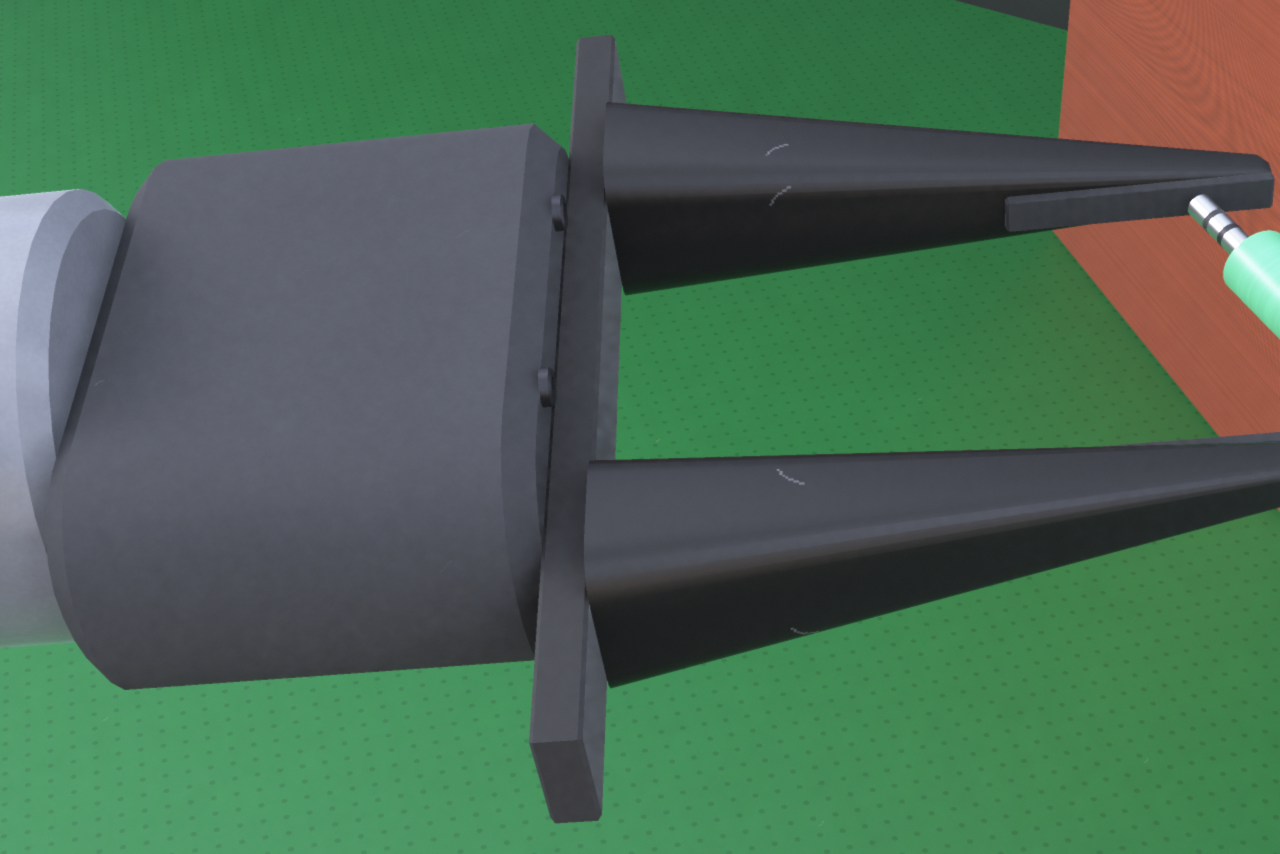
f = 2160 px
Query: If I'm looking through this camera, how far away is the plug at x=1245, y=261?
Result: 28 cm.
Query: From where this photo was taken, how far away is the spot at x=54, y=665?
Result: 181 cm.
Query: whats closer to the camera the spot at x=1056, y=619 or the spot at x=938, y=261
Result: The spot at x=1056, y=619.
Query: What's nearer the camera in this picture, the spot at x=956, y=246 or the spot at x=722, y=160?
Result: The spot at x=722, y=160.
Query: How far away from the viewer does the spot at x=1018, y=370 sit?
Result: 213 cm.
Query: Report the depth value at the spot at x=479, y=369.
Result: 26 cm.
